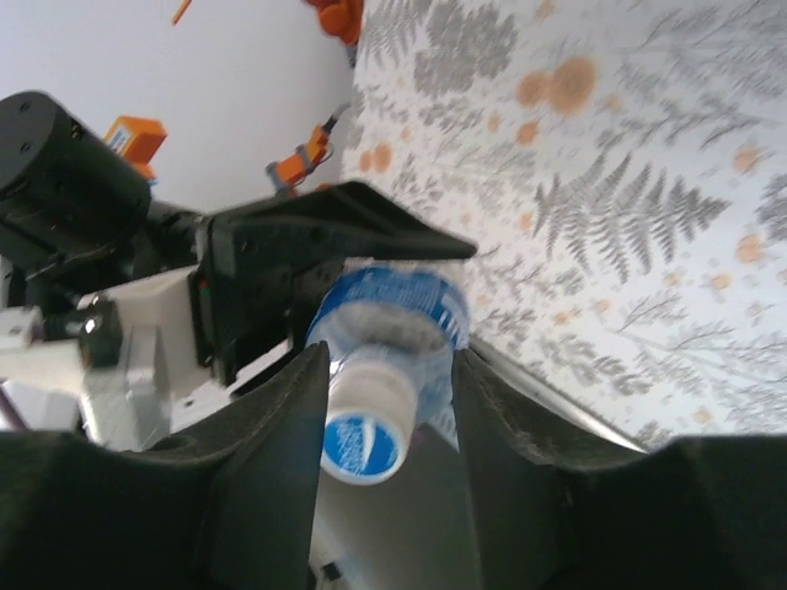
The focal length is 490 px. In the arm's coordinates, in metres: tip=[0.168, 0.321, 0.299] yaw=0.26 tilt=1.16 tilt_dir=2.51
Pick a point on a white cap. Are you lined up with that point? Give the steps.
White cap: at (365, 424)
Spot straight below the gripper: (751, 306)
Offset right in the image ≈ 0.002 m
Offset up in the image ≈ -0.020 m
Image right, in the arm's axes = (cos(yaw), sin(yaw)) = (cos(0.26), sin(0.26)) = (0.966, 0.257)
Image up, in the arm's axes = (-sin(yaw), cos(yaw)) = (-0.257, 0.966)
Move = offset right × image right + offset up × image up = 0.002 × (0.966, 0.257) + (-0.020) × (-0.257, 0.966) = (0.007, -0.019) m
Target = tip + move = (0.168, 0.321) + (0.007, -0.019) = (0.175, 0.302) m
Distance to move = √(0.007² + (-0.019)²) = 0.02025 m
Lined up (within 0.02 m)? 0.02025 ≥ 0.02, so no
